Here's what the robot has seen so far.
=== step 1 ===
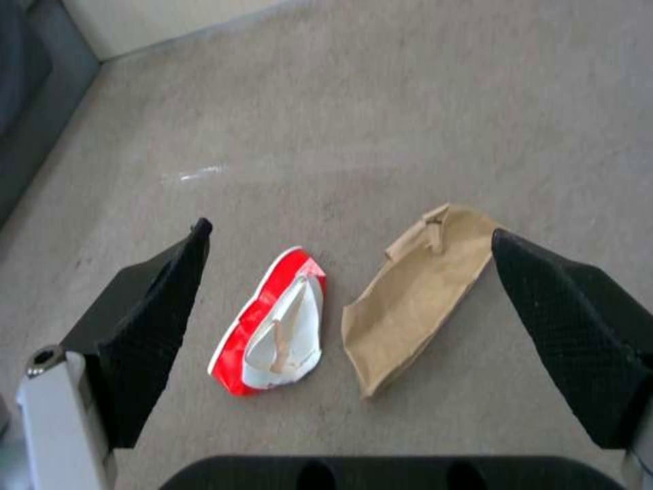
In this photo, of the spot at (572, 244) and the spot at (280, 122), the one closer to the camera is the spot at (572, 244).
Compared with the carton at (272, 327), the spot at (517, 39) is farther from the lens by 19.4 centimetres.
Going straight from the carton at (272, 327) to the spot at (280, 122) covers 35.9 centimetres.
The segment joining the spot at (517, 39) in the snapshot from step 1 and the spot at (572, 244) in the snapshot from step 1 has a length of 32.2 centimetres.
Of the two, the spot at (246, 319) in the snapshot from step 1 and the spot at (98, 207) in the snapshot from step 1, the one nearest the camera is the spot at (246, 319) in the snapshot from step 1.
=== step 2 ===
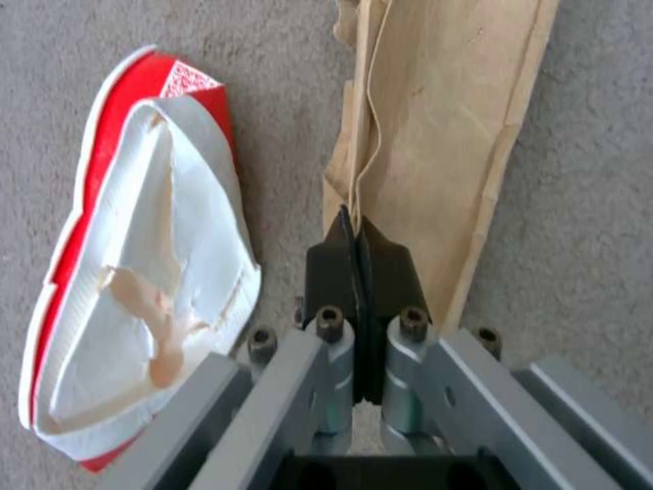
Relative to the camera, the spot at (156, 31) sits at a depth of 20.6 centimetres.
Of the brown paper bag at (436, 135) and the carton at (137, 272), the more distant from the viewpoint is the brown paper bag.
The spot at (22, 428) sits 19.1 centimetres from the camera.
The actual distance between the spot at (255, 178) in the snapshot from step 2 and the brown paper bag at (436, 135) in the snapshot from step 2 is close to 9.2 centimetres.
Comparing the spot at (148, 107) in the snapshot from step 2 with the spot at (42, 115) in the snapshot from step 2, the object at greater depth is the spot at (42, 115) in the snapshot from step 2.
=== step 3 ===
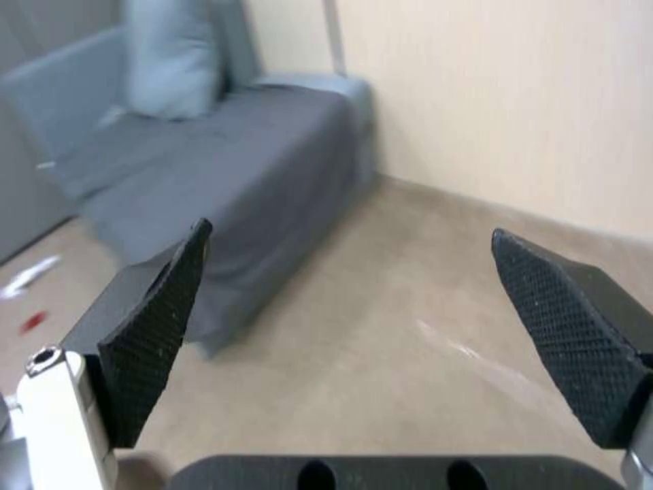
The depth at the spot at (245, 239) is 80.3 centimetres.
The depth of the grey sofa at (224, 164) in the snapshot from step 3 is 90.0 centimetres.
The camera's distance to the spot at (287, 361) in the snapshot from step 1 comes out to 37.6 centimetres.
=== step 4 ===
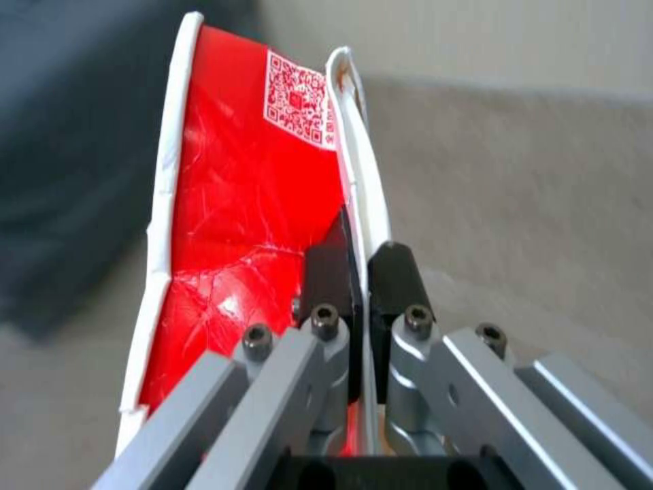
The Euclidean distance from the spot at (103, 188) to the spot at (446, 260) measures 60.5 centimetres.
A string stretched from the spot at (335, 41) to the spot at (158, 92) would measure 43.8 centimetres.
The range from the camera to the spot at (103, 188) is 59.7 centimetres.
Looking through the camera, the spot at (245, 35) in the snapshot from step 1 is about 82.8 centimetres away.
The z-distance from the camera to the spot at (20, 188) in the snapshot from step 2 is 21.5 centimetres.
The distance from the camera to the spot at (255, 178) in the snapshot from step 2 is 17.6 centimetres.
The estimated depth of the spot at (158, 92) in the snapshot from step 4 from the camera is 65.5 centimetres.
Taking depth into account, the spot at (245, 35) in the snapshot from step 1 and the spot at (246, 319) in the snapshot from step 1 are 62.9 centimetres apart.
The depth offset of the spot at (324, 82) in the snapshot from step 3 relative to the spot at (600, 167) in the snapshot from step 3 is 36.2 centimetres.
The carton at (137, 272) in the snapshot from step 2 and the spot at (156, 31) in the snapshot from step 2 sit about 13.5 centimetres from each other.
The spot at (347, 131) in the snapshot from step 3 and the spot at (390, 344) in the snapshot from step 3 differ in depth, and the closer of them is the spot at (390, 344) in the snapshot from step 3.
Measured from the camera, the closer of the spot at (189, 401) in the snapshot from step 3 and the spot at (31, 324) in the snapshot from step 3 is the spot at (189, 401) in the snapshot from step 3.
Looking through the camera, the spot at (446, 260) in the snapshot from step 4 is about 52.2 centimetres away.
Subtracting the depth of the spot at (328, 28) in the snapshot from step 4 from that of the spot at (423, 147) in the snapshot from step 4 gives -16.3 centimetres.
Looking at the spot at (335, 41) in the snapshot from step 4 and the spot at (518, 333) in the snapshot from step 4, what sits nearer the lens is the spot at (518, 333) in the snapshot from step 4.
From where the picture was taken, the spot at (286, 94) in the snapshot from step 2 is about 17.8 centimetres away.
